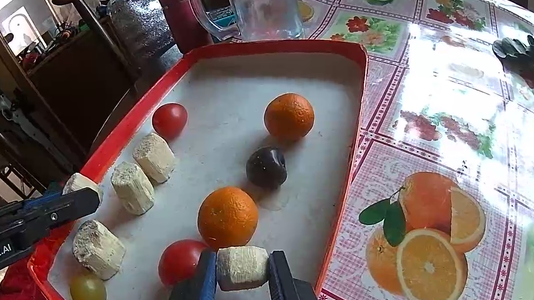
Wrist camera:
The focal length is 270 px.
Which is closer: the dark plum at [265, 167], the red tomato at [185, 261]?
The red tomato
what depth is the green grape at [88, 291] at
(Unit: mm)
146 millimetres
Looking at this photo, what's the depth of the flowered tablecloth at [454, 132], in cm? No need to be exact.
16 centimetres
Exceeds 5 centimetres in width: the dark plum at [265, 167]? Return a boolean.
False
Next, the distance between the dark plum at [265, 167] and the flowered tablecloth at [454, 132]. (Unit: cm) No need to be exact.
16 centimetres
